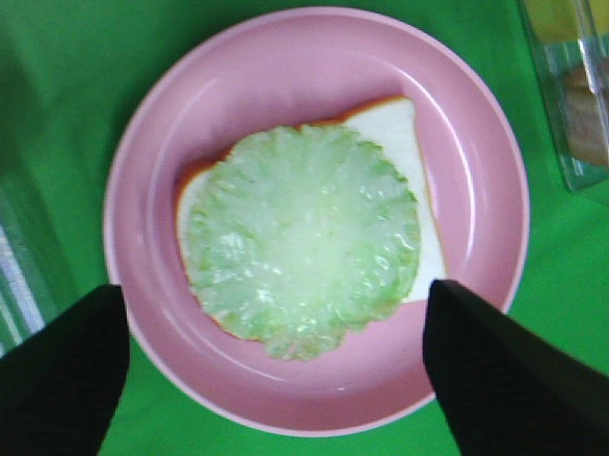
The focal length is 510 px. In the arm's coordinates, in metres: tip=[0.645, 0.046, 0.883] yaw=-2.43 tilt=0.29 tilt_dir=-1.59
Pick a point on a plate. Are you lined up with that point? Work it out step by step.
Plate: at (298, 65)
Going straight down, the gripper lands at: (218, 211)
Offset right in the image ~ 0.041 m
Offset up in the image ~ 0.069 m
Image right, in the arm's axes = (cos(yaw), sin(yaw)) = (cos(-2.43), sin(-2.43)) = (-0.757, -0.653)
Image up, in the arm's axes = (-sin(yaw), cos(yaw)) = (0.653, -0.757)
Move = offset right * image right + offset up * image up = 0.041 * (-0.757, -0.653) + 0.069 * (0.653, -0.757) = (0.014, -0.079) m
Target = tip + move = (0.645, 0.046) + (0.014, -0.079) = (0.659, -0.033) m
Length of the move = sqrt(0.014**2 + (-0.079)**2) = 0.080 m
Lined up (within 0.02 m)? 0.080 >= 0.02, so no
